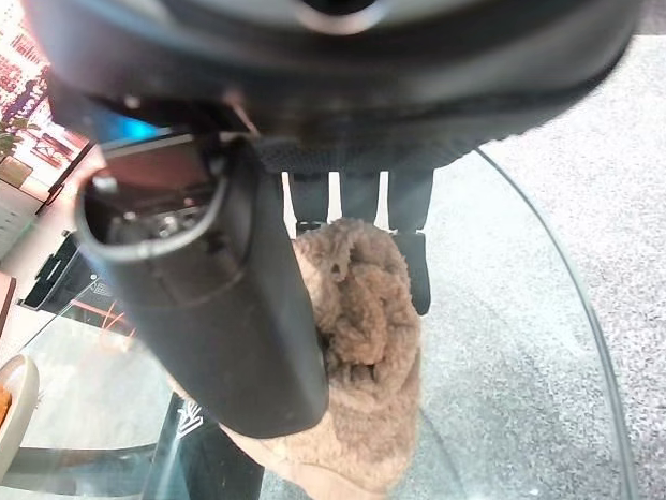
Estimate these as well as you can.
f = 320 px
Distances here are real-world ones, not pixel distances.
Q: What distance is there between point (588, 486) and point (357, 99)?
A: 0.488 m.
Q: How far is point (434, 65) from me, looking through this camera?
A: 0.048 m.
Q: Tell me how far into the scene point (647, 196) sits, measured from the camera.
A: 0.454 m.
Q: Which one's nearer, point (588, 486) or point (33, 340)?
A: Point (588, 486).
